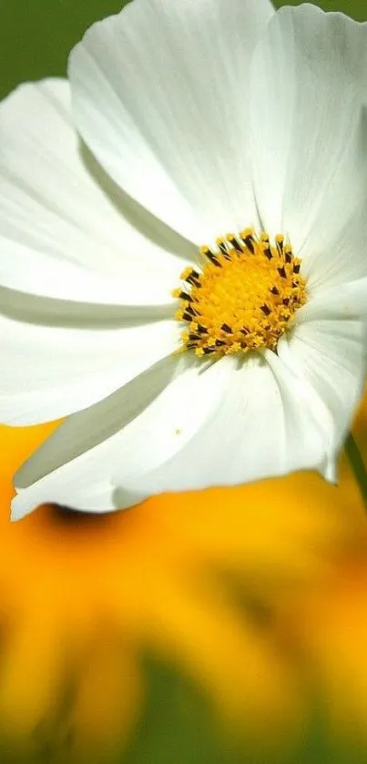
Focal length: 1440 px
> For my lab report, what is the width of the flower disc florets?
1.6 cm
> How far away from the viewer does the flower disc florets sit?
16.2 cm
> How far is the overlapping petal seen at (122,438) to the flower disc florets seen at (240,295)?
2.1 cm
